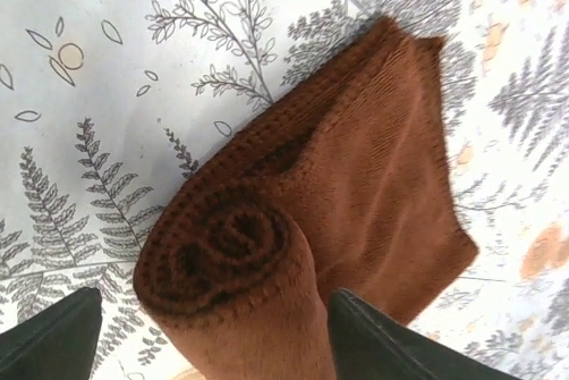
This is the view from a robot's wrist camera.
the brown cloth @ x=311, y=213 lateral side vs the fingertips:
Right
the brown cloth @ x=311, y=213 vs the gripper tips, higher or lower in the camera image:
Higher
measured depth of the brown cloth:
7.8 inches
